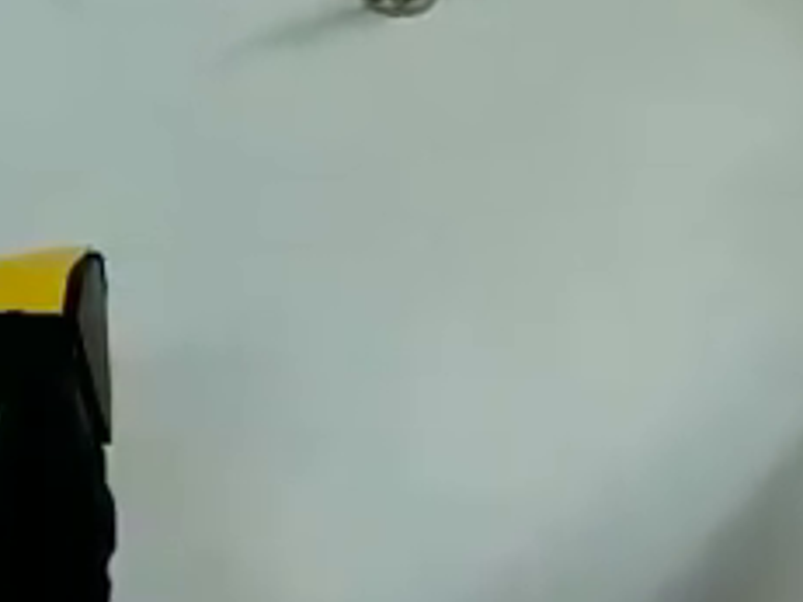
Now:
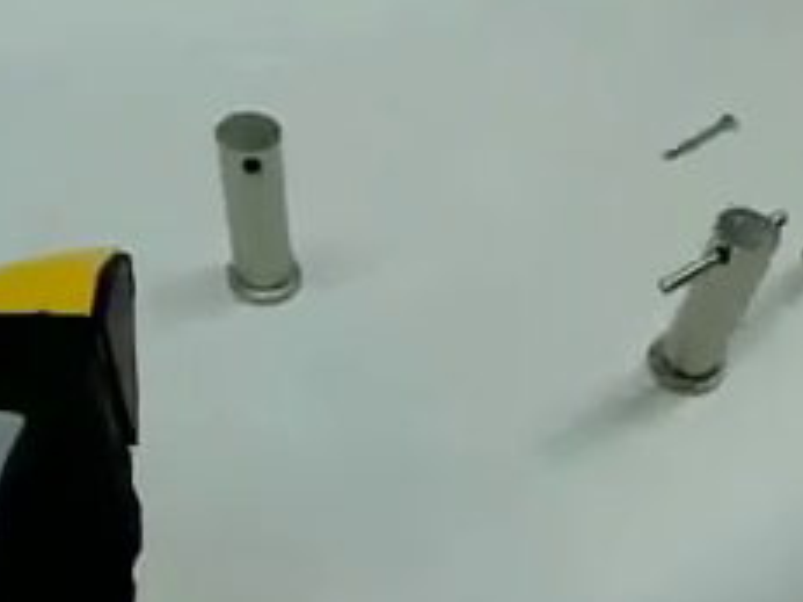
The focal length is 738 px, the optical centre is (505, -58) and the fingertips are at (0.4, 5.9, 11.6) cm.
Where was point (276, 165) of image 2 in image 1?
out of view
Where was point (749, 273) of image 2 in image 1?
out of view
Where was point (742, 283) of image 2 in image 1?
out of view
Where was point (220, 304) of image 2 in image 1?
out of view
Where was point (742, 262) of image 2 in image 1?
out of view
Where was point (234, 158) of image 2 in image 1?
out of view
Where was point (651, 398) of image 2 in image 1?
[355, 16]
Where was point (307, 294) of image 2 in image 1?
out of view
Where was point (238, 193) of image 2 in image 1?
out of view
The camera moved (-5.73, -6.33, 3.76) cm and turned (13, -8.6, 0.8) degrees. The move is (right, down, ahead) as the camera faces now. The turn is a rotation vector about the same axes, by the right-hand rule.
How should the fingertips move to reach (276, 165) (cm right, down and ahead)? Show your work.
Match in image 1: out of view, so can't triangulate
Depth by eye ≈ 19.9 cm
Right of the camera ≈ -6.6 cm
Down from the camera ≈ 6.4 cm
From the fingertips = (right, down, depth) - fingertips = (-6.6, 6.4, 19.9) - (0.4, 5.9, 11.6) = (-7.0, 0.5, 8.3) cm
Between the fingers? no
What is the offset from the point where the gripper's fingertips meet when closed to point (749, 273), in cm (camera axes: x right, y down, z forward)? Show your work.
Match in image 1: out of view, so can't triangulate
Depth by eye ≈ 18.1 cm
Right of the camera ≈ 6.7 cm
Down from the camera ≈ 9.1 cm
From the fingertips = (right, down, depth) - fingertips = (6.7, 9.1, 18.1) - (0.4, 5.9, 11.6) = (6.3, 3.2, 6.5) cm
Between the fingers? no
